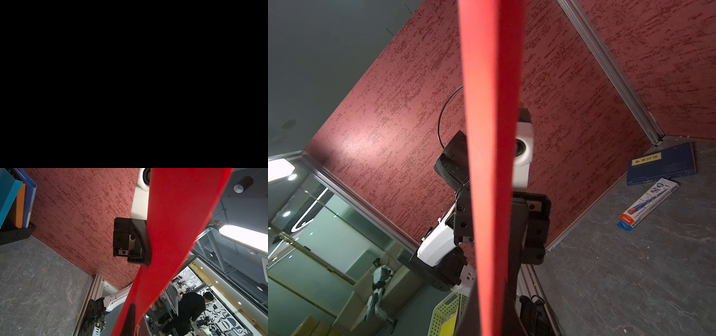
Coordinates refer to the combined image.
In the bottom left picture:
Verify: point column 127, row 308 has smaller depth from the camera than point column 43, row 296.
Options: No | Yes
Yes
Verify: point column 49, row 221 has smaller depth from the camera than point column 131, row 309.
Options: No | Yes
No
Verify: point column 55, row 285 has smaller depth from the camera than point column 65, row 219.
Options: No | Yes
Yes
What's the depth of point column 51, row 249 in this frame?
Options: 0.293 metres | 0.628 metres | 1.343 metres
0.628 metres
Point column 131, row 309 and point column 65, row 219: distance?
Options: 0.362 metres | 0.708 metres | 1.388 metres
0.708 metres
